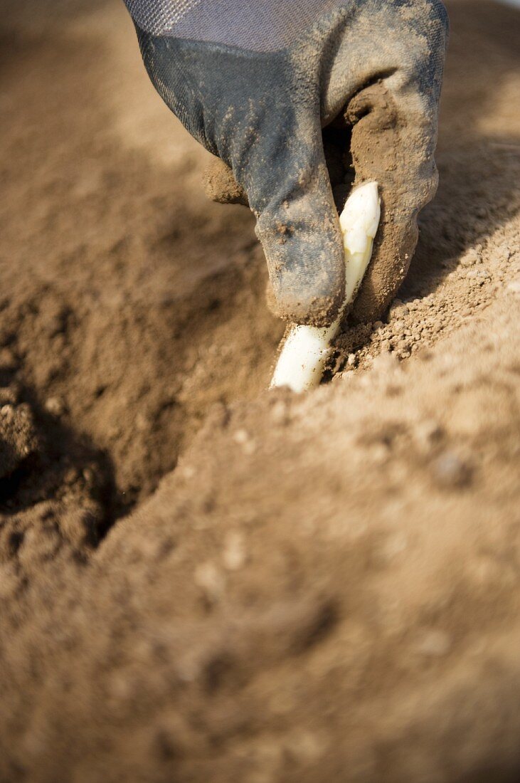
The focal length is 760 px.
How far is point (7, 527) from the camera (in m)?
0.267
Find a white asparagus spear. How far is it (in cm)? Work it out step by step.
Position in the image: (357, 258)
Edges: (293, 391), (376, 182)
Span in pixels = √((376 − 293)² + (391 − 182)²) = 225 px
Physical span ≈ 9.5 cm
Depth = focal length × physical span / span in pixels = 760 × 9.5 / 225 = 32.1 cm
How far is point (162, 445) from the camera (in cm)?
34.6
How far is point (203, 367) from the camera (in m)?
0.361
